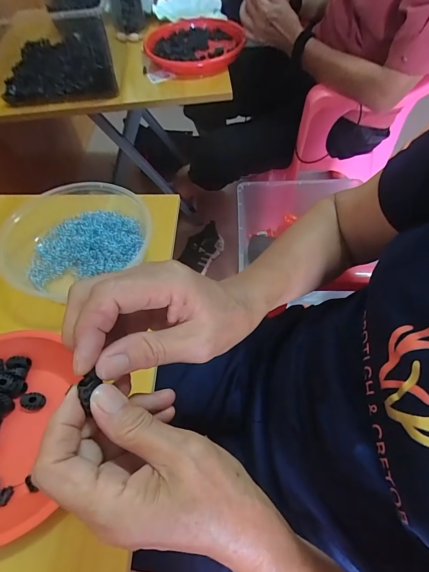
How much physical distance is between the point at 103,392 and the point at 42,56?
0.941 metres

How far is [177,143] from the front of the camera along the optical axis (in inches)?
51.14

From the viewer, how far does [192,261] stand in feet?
3.462

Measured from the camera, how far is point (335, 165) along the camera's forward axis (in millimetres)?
884

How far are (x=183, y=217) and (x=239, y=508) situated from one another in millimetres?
1102

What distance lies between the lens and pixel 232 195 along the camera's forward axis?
3.746 feet

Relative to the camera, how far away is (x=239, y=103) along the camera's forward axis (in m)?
0.808

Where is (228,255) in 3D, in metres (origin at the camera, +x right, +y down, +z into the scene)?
(0.051, -0.093, 1.111)

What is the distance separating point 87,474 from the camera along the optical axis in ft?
0.470

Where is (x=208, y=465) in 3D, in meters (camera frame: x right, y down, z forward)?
(-0.003, 0.094, 0.153)

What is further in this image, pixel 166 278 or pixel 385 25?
pixel 385 25

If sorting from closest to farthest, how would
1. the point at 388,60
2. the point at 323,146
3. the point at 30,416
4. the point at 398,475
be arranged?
the point at 398,475 → the point at 30,416 → the point at 388,60 → the point at 323,146

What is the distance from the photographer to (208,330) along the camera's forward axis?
0.650ft

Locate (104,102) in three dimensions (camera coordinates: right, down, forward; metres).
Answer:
(-0.234, -0.383, 0.756)

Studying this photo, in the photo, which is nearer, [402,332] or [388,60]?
[402,332]

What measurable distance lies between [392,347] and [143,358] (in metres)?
0.175

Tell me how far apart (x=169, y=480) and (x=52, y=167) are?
5.188 ft

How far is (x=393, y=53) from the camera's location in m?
0.603

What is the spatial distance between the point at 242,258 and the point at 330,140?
1.309ft

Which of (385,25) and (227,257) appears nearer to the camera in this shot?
(385,25)

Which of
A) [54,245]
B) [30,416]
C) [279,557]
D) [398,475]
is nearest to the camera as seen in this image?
[279,557]

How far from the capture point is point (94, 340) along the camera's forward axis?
170 mm

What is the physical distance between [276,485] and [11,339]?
0.339 meters
